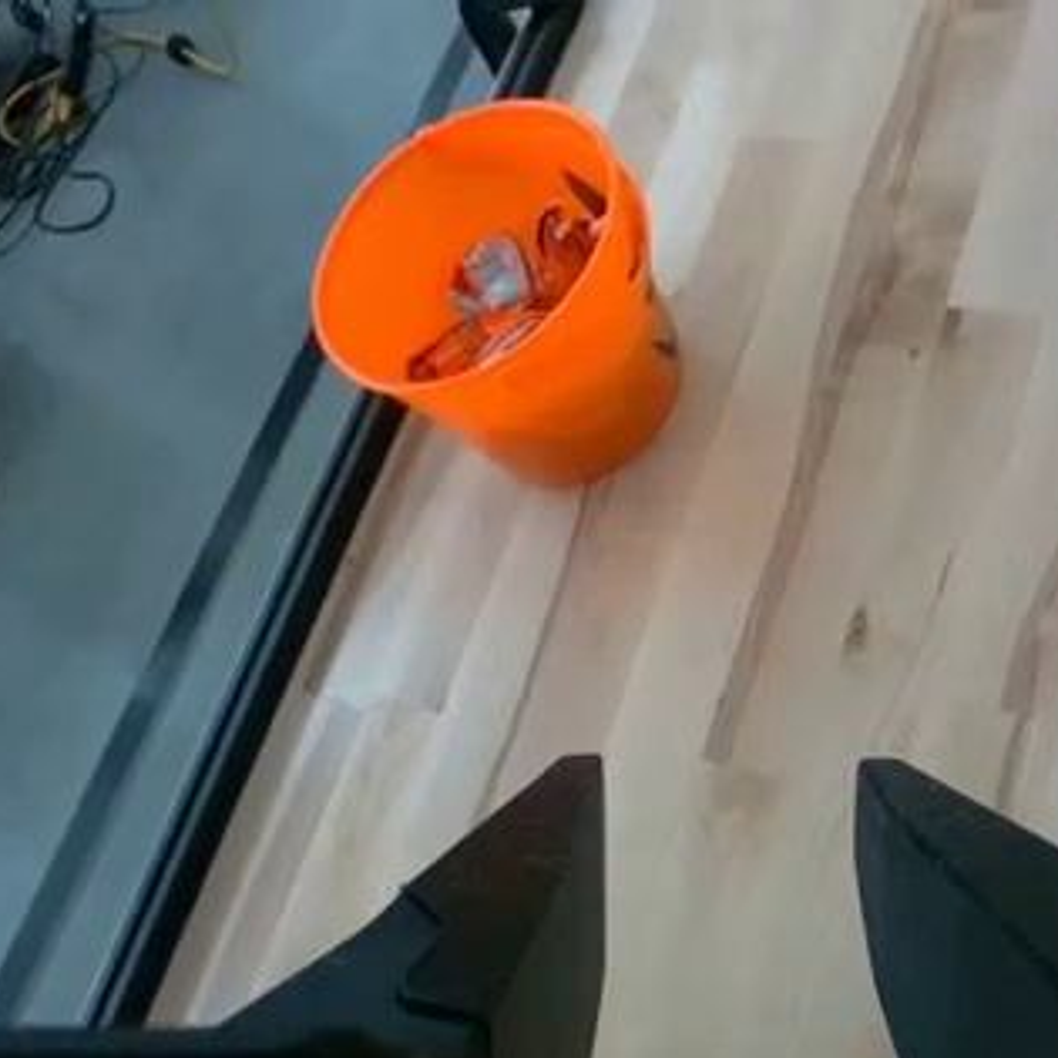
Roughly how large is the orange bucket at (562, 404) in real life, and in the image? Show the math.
Real size ≈ 16.3 cm
Edges: (360, 186), (675, 366)
Size in the image = √((675 - 360)² + (366 - 186)²) = 363 px
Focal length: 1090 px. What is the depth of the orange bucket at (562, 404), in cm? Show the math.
Distance = focal length · real size / size in the image = 1090 · 16.3 / 363 = 48.9 cm
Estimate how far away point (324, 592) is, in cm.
56.4
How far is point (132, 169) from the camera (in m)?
2.418
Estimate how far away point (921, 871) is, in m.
0.086
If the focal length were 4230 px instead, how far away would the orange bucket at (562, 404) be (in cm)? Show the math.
Distance = focal length · real size / size in the image = 4230 · 16.3 / 363 = 189.9 cm
